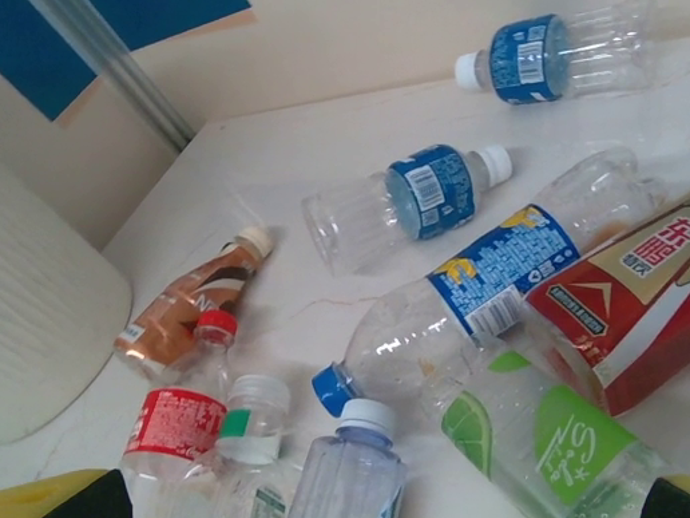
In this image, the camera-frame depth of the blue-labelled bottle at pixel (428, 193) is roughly 36.9cm.
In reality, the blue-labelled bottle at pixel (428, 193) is 6.1cm wide.
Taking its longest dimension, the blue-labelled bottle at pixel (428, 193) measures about 16.1cm.
